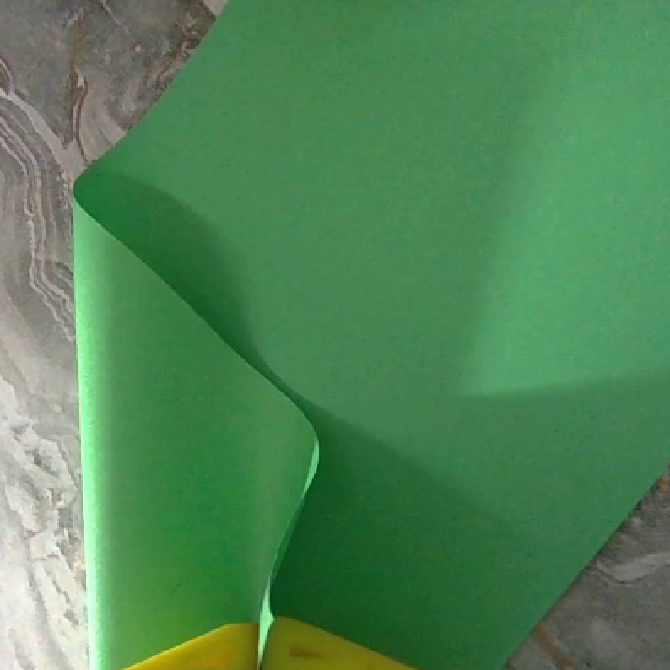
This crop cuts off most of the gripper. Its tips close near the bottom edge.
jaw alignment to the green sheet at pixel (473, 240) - 30 mm right / 54 mm up
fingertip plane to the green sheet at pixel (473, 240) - 23 mm
